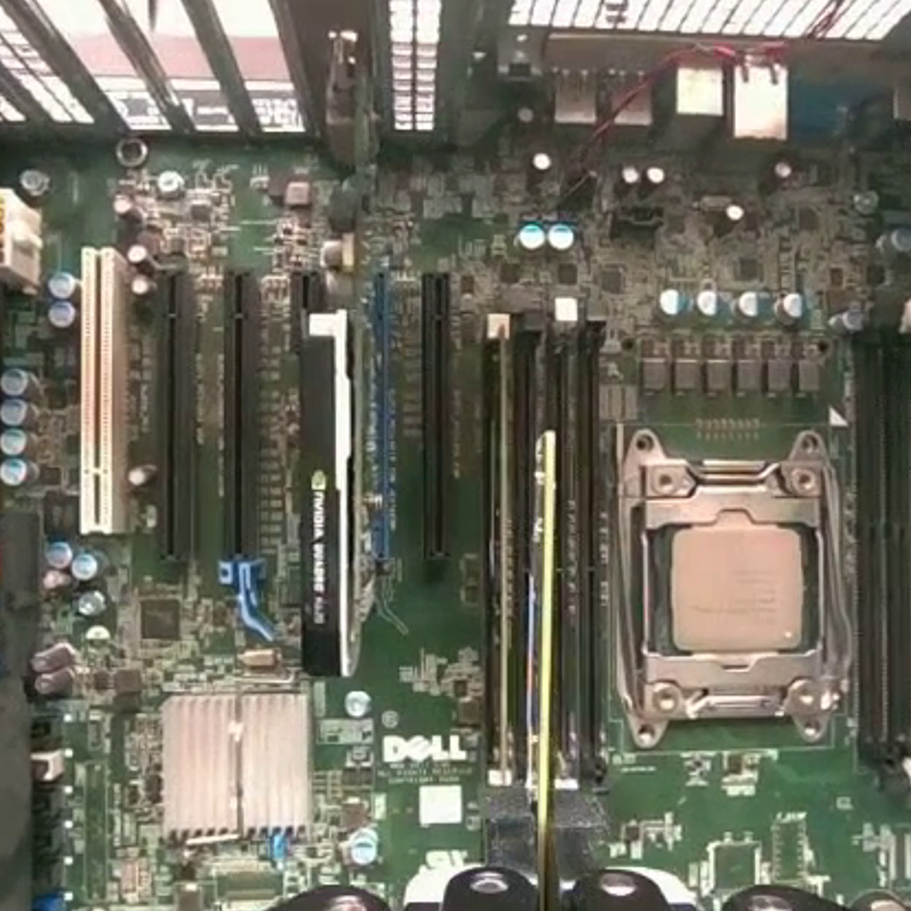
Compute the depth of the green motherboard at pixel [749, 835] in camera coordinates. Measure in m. I'd estimate 0.286 m.
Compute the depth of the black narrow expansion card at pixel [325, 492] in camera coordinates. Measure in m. I'd estimate 0.208 m.
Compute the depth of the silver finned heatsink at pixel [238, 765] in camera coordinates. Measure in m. I'd estimate 0.264 m.
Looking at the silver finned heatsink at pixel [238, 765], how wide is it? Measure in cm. Something like 4.4 cm.
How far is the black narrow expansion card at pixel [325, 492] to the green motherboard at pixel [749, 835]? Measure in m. Looks like 0.186 m.
